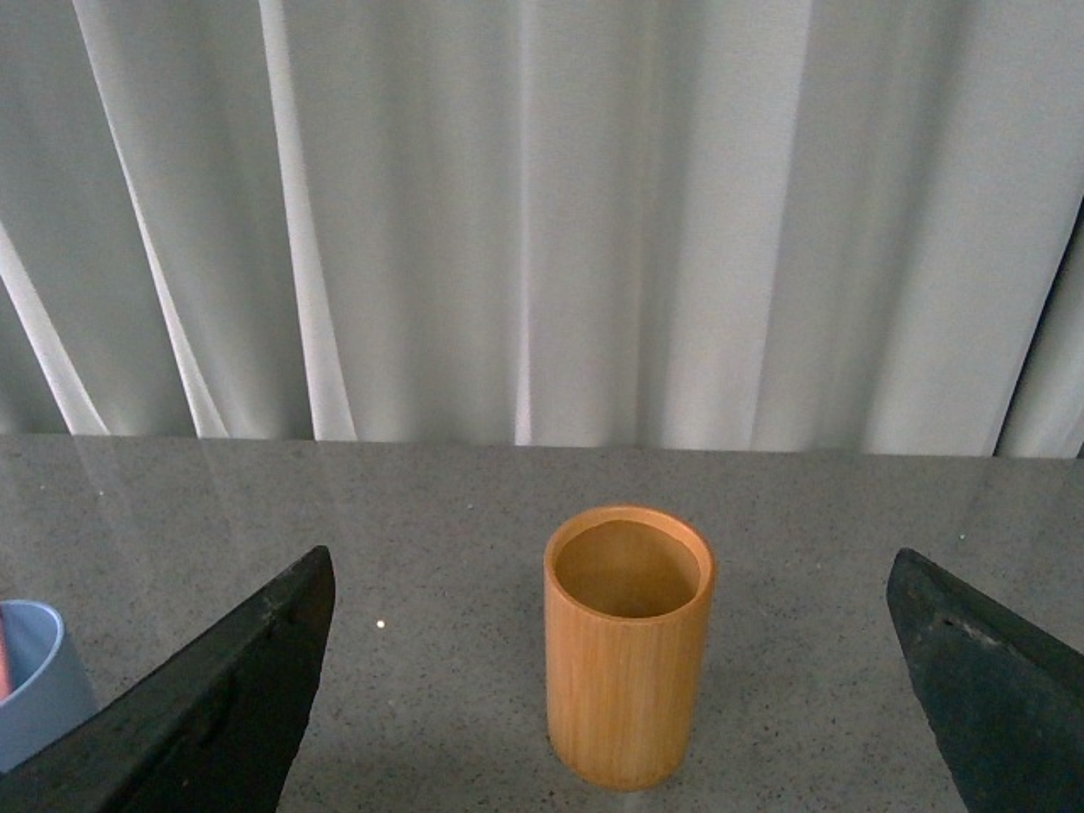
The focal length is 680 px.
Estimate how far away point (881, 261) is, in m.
0.568
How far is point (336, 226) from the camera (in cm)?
54.8
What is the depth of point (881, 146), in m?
0.517
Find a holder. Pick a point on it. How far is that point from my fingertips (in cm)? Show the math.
Where the fingertips would meet: at (594, 566), depth ≈ 10.0 cm
Holder: at (625, 644), depth ≈ 30.0 cm
Forward = object depth − fingertip depth = 30.0 − 10.0 = 20.0 cm
Right of the fingertips ≈ 3.0 cm
Down from the fingertips ≈ 8.0 cm
Total distance = √(forward² + right² + down²) = √(20.0² + 3.0² + 8.0²) = 21.7 cm
